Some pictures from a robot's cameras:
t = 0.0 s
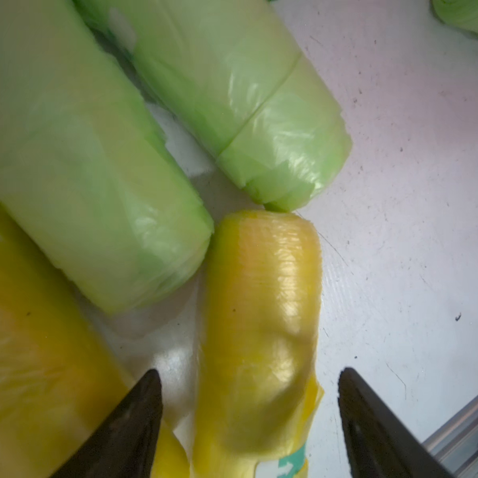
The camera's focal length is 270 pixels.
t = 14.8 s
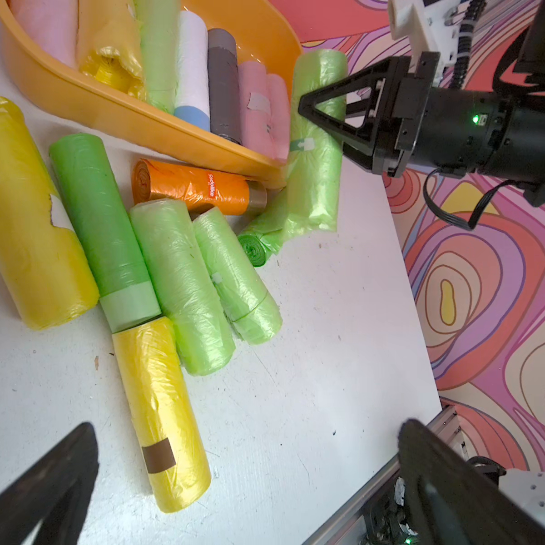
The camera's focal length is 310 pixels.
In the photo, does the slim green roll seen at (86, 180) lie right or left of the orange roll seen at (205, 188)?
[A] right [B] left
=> [B]
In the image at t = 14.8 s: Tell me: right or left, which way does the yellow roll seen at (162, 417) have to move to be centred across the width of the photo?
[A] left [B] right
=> [B]
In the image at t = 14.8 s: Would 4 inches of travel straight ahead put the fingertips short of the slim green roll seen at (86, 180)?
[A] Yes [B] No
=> [A]
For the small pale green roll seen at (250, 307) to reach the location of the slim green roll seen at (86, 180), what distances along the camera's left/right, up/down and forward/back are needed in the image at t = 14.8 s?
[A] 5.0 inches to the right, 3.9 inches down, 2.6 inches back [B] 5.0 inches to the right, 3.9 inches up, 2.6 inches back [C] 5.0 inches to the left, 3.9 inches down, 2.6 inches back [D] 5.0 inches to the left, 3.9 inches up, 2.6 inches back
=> [D]
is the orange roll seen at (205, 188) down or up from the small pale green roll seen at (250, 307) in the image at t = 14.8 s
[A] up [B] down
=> [A]
